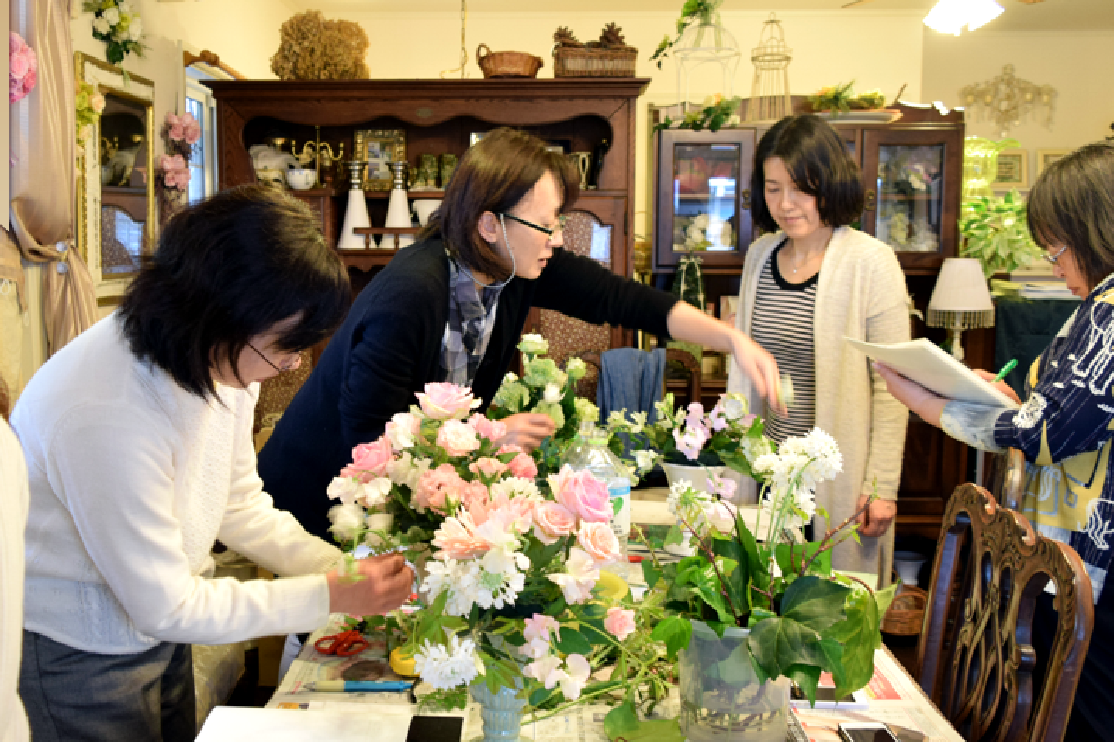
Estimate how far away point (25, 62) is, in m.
2.385
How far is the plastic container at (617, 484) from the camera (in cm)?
178.6
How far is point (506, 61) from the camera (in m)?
4.219
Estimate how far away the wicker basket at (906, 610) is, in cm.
364.5
